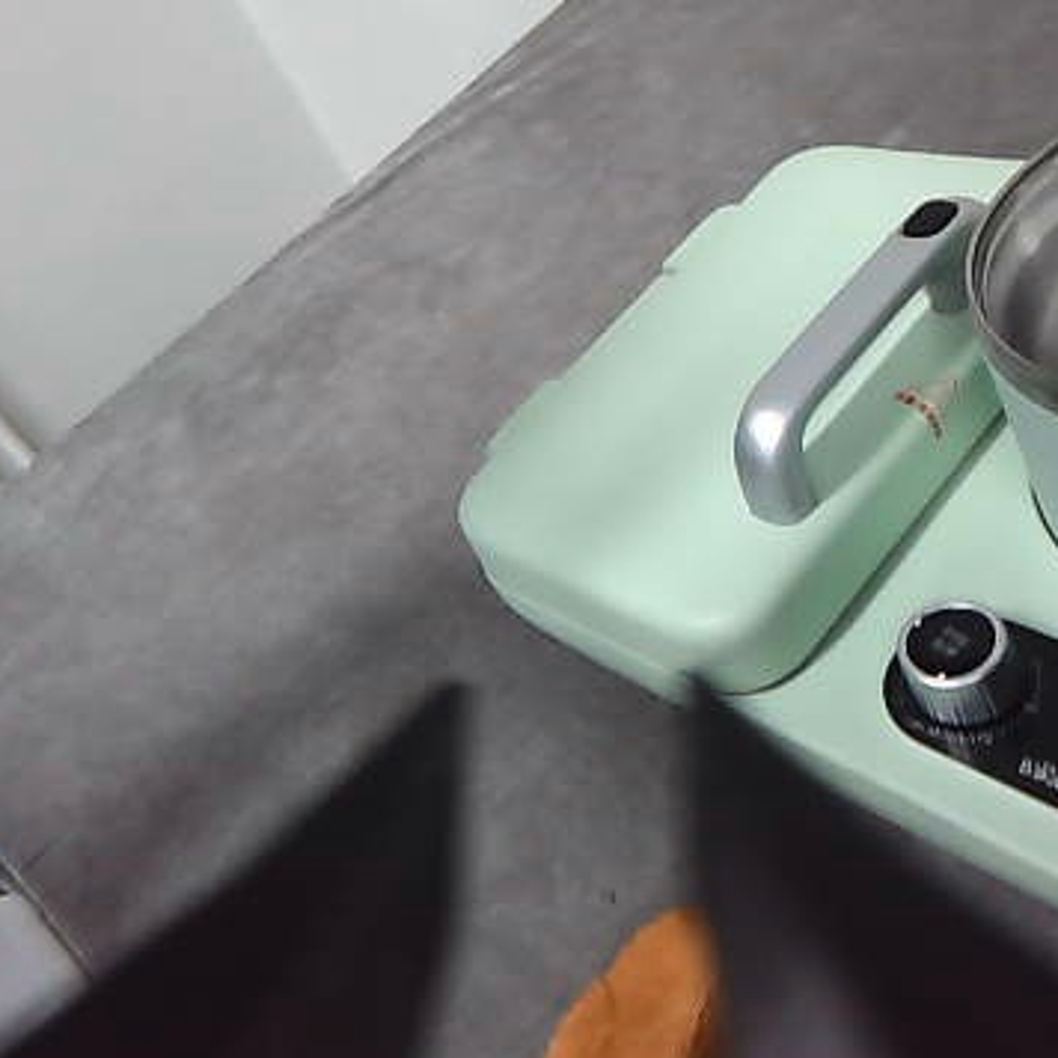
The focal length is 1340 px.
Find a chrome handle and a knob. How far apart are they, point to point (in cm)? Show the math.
Chrome handle: pixel (922, 254), depth ~ 45.8 cm
Knob: pixel (964, 673), depth ~ 39.3 cm
Offset across the image ~ 13.0 cm
Depth offset = 45.8 - 39.3 = 6.5 cm
Distance = sqrt(offset across the image**2 + depth offset**2) = sqrt(13.0**2 + 6.5**2) = 14.5 cm
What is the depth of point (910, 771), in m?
0.399
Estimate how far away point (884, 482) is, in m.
0.451
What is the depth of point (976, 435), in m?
0.474
